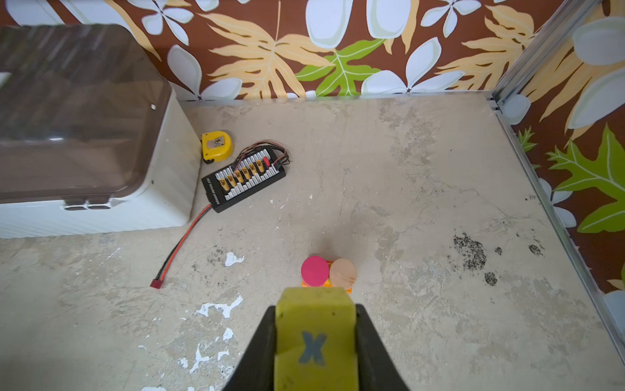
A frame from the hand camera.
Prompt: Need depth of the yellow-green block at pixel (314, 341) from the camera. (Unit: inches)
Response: It's 3.1 in away.

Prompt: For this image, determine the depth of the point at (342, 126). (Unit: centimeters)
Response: The point at (342, 126) sits about 47.0 cm away.

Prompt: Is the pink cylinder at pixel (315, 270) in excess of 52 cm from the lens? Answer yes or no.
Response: No

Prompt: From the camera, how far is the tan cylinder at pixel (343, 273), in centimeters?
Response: Its depth is about 23.0 cm.

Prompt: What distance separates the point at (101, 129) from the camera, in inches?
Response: About 8.4 in.

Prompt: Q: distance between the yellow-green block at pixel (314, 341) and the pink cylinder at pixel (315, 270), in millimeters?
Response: Estimated: 155 mm.

